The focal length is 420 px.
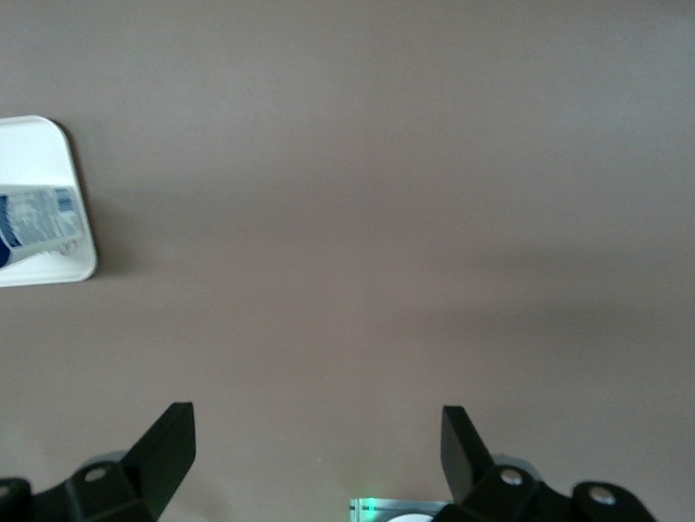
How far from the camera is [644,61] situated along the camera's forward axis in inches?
19.39

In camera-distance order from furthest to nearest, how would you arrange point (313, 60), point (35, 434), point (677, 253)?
point (35, 434) → point (677, 253) → point (313, 60)

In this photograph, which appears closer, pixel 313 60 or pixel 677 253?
pixel 313 60

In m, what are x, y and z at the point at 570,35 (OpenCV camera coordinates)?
(0.259, -0.267, 0.489)

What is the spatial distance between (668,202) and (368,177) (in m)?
0.386

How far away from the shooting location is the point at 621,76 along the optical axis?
1.633 ft

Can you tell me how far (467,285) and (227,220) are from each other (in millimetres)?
338

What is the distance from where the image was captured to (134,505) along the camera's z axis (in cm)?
9.1

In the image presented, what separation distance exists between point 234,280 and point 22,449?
482mm

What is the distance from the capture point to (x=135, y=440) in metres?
0.672

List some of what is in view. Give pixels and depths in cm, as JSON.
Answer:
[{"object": "milk", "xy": [38, 222], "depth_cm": 51.3}]

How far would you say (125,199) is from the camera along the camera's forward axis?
22.30 inches

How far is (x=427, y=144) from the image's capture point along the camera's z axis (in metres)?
0.529

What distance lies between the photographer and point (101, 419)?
2.179 feet

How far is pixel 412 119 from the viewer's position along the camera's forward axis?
52.2 centimetres

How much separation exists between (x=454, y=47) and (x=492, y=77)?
5.9 cm

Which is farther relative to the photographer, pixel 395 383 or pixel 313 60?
pixel 395 383

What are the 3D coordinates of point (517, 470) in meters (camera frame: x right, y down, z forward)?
(0.042, 0.053, 0.106)
